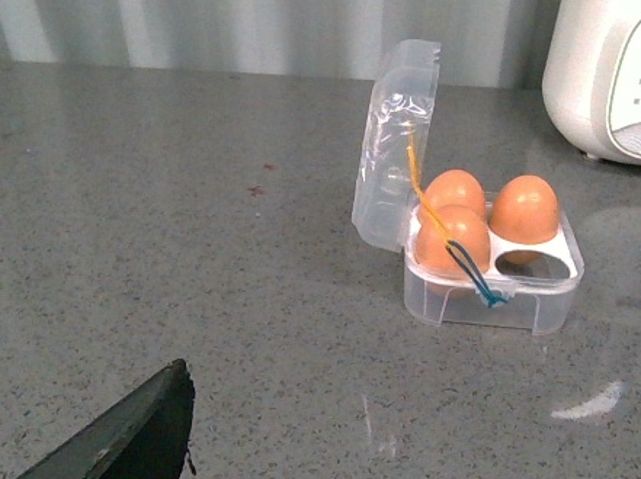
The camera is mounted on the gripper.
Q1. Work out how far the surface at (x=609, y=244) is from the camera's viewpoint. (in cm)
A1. 40.1

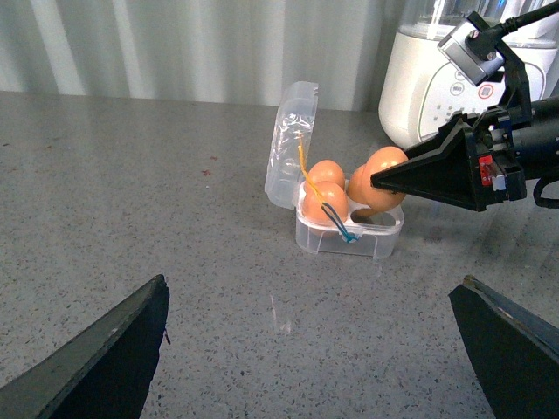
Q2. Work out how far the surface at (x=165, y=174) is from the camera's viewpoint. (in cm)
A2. 45.2

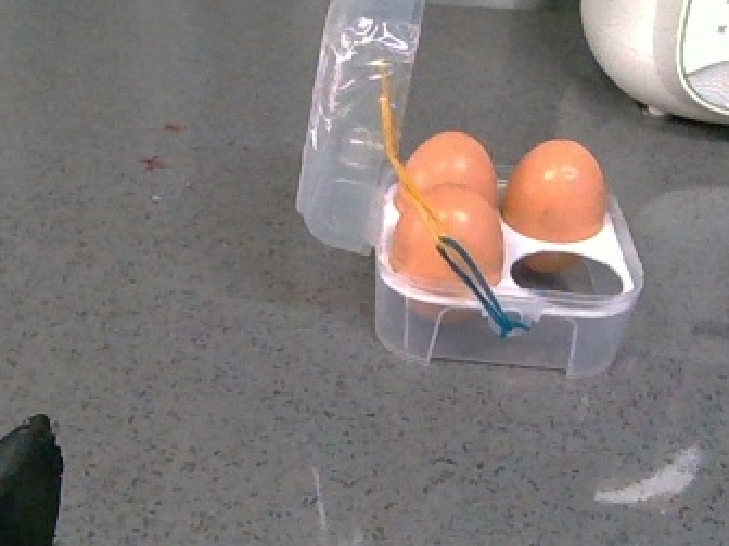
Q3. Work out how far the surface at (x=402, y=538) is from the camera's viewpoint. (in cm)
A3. 26.1

